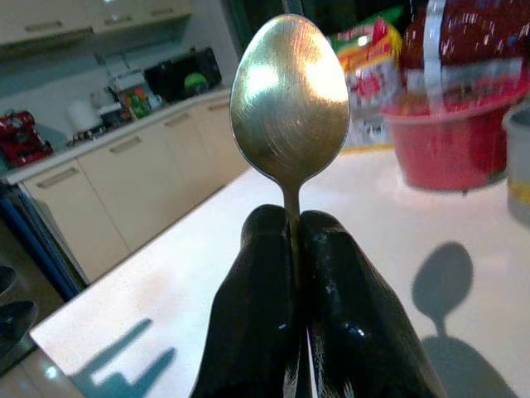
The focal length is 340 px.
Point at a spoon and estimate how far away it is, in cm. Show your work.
Location: (290, 109)
Endpoints: (234, 131), (330, 161)
Size in pixels = √((330 − 234)² + (161 − 131)²) = 101 px
Actual size ≈ 3.5 cm
Depth = focal length × actual size ÷ size in pixels = 340 × 3.5 ÷ 101 = 11.8 cm
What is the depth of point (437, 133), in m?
0.302
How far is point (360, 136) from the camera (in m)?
0.480
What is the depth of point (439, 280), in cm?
23.5
